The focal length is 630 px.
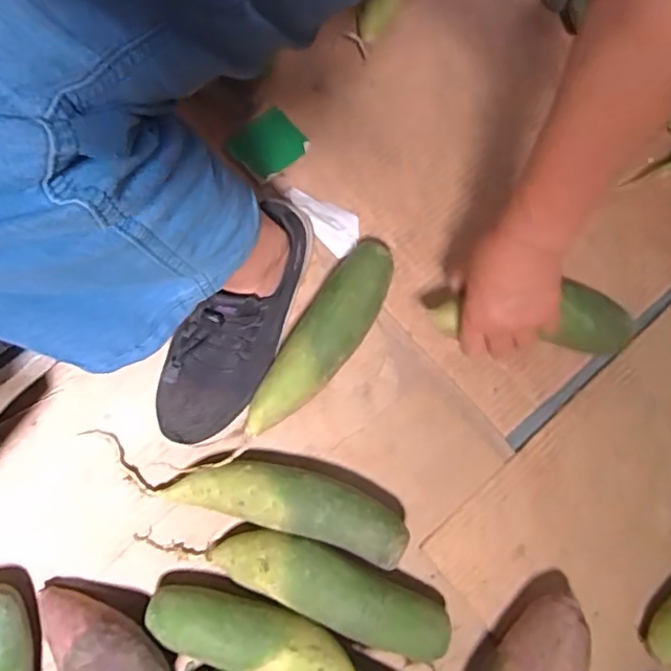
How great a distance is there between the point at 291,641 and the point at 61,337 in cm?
33.5

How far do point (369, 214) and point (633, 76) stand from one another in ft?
1.110

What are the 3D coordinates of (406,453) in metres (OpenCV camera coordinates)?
(0.064, 0.109, 0.606)

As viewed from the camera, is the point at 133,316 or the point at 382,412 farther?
the point at 382,412

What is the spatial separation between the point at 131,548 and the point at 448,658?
306mm

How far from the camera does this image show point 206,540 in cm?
58.7

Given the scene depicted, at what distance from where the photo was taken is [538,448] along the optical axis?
0.624 meters

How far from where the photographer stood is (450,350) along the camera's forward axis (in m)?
0.634

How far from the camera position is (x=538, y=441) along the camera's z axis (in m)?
0.625

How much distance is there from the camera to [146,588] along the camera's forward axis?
1.874 feet

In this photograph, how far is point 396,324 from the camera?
62.7 cm

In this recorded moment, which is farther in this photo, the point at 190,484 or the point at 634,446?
the point at 634,446

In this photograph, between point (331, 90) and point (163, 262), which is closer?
point (163, 262)

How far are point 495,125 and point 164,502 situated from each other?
0.509m

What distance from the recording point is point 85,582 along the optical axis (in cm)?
57.3

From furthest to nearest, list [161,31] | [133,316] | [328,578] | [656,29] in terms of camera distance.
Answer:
[328,578] > [133,316] > [656,29] > [161,31]

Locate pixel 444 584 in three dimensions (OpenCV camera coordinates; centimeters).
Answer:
(9.7, 22.8, 60.2)

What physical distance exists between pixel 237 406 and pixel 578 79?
0.376m

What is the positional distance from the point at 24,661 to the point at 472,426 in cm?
44.5

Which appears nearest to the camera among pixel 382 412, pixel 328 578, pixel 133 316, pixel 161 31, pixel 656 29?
pixel 161 31

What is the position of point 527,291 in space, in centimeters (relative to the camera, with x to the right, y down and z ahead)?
(14.4, -3.5, 49.1)

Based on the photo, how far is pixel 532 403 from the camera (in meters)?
0.629

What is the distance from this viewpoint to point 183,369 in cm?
54.5
